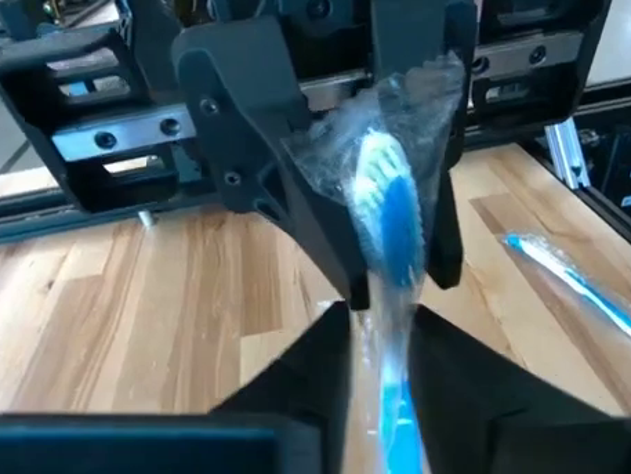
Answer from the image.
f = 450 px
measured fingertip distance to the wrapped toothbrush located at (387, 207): 1.4 in
